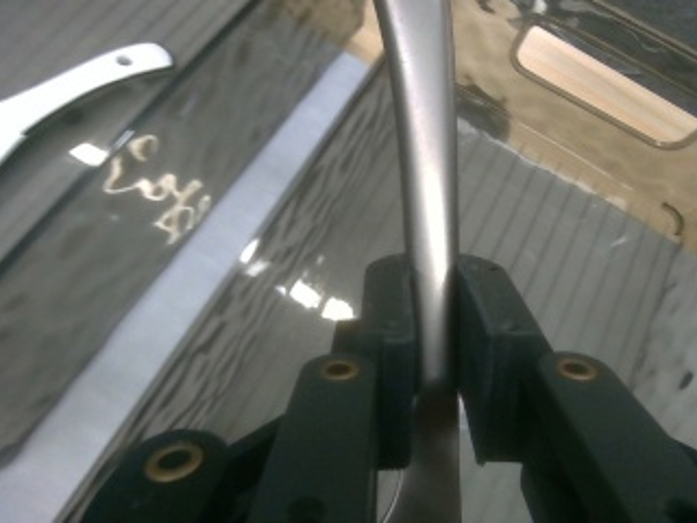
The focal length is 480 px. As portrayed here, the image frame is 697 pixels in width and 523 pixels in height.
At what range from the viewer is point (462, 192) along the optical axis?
0.218m

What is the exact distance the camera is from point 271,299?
0.199m

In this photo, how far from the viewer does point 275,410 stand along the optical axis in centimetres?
18.8

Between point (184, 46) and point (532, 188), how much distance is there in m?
0.179

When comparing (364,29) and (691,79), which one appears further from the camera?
(364,29)

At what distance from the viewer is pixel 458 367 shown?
0.285 feet

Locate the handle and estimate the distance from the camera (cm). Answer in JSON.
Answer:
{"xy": [423, 219], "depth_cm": 8.7}

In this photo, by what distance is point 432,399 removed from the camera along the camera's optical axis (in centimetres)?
8.5

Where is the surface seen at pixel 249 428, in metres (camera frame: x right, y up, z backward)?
(-0.038, -0.064, -0.186)

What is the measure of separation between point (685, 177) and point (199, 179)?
8.19 inches

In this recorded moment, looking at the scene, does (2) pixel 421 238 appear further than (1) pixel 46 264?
No

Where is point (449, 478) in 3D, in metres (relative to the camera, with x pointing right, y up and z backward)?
(0.018, -0.039, -0.084)

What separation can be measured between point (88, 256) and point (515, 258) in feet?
0.544

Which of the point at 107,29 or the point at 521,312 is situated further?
the point at 107,29

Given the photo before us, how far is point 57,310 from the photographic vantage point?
0.501ft

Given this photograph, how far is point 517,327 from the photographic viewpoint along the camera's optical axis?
0.068 metres

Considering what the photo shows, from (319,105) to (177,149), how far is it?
0.288 feet

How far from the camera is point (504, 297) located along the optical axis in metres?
0.076
